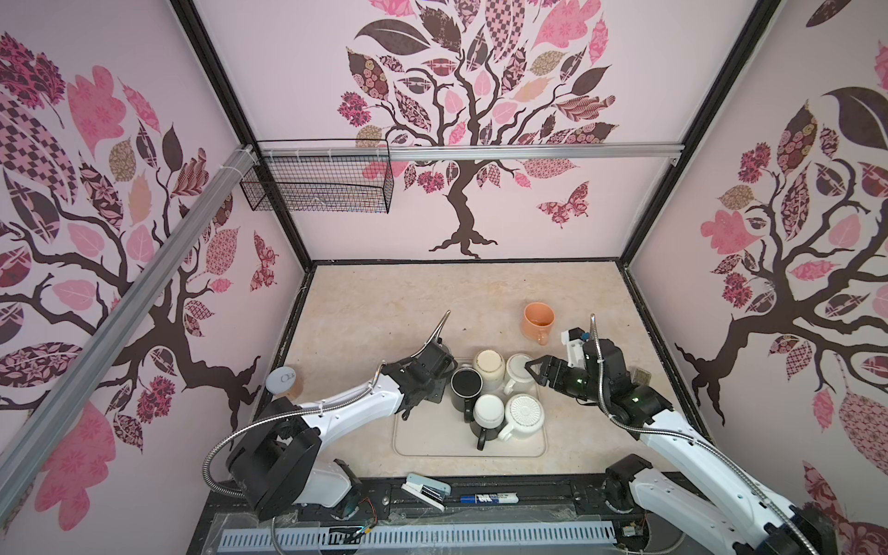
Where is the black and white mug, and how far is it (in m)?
(489, 412), 0.787 m
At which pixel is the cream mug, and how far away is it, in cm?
(491, 362), 87.5 cm
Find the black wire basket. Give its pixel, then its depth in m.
(295, 175), 0.973 m
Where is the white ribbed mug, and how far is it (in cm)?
(525, 412), 79.8 cm
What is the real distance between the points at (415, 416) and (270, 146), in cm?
84.2
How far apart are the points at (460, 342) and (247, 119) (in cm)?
83.5
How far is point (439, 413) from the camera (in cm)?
87.4
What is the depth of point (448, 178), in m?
1.042
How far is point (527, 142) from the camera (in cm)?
95.6
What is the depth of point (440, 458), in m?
0.808
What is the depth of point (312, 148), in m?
0.931
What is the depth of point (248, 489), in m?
0.424
